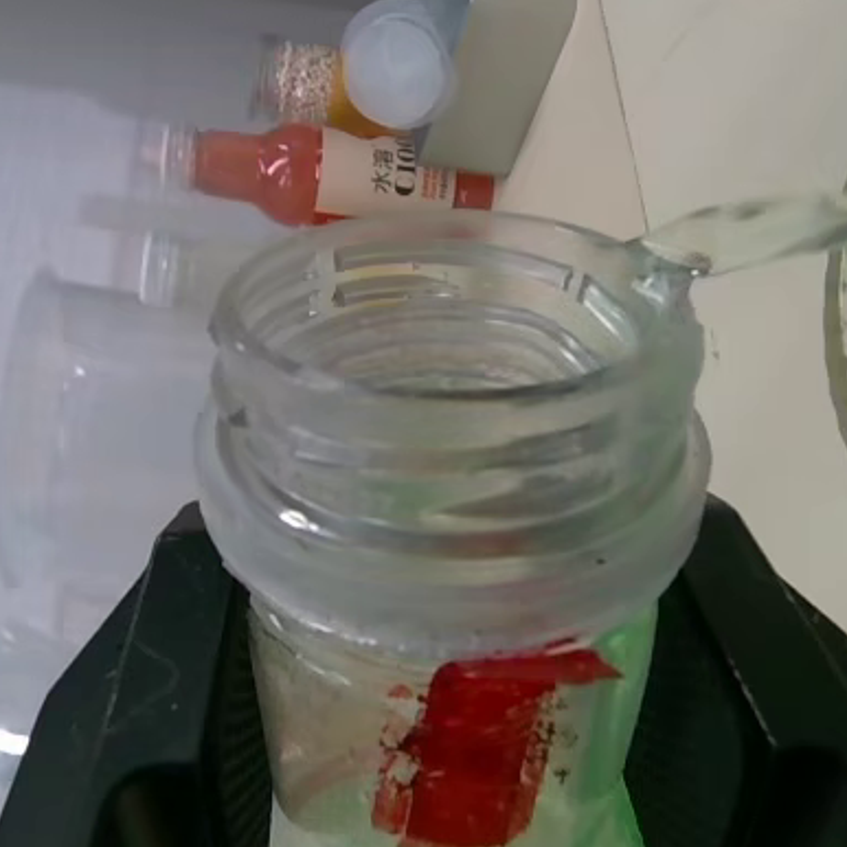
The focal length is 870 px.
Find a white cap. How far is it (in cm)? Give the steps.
Location: (400, 73)
Endpoints: (345, 63), (450, 63)
Span in the image = 450 − 345 = 105 px
Physical span ≈ 5.2 cm
Depth = focal length × physical span / span in the image = 870 × 5.2 / 105 = 43.1 cm
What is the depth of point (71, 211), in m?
0.749
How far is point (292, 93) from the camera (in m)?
0.564
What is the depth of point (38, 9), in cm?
80.5
